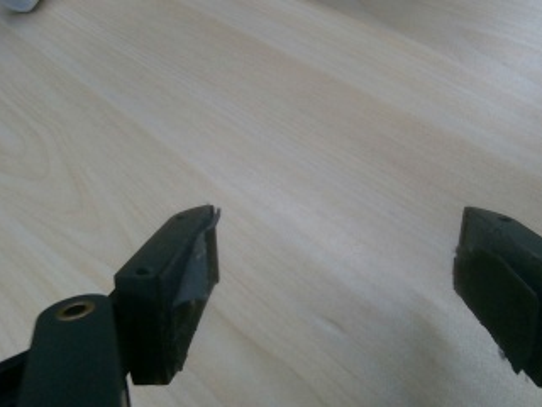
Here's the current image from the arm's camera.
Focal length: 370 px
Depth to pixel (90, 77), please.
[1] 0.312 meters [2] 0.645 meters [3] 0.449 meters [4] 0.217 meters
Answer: [4] 0.217 meters
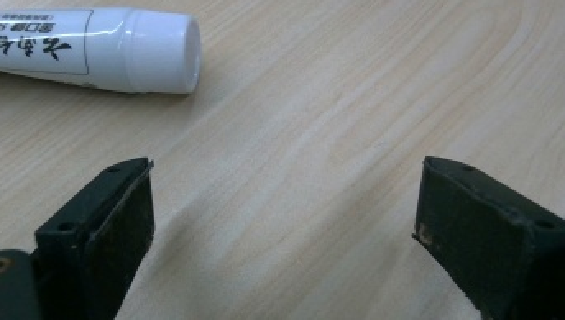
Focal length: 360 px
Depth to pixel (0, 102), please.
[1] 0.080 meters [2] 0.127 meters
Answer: [2] 0.127 meters
